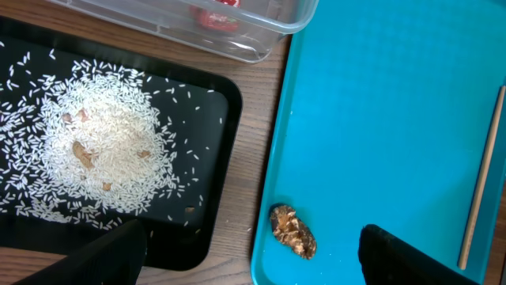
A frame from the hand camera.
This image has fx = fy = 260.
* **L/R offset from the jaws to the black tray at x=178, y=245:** 80 millimetres to the left
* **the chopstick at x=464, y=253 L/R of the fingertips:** right
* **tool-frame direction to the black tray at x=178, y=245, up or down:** down
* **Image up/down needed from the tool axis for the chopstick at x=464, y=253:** down
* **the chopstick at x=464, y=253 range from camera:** 330 millimetres
